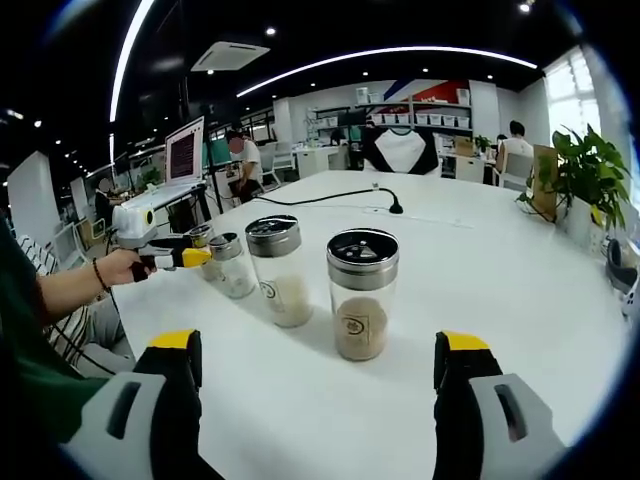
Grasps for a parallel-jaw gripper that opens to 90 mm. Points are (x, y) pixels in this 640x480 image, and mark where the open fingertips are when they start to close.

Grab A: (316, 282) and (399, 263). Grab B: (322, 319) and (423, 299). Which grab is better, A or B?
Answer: A

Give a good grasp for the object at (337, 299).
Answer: [[316, 276], [409, 276]]

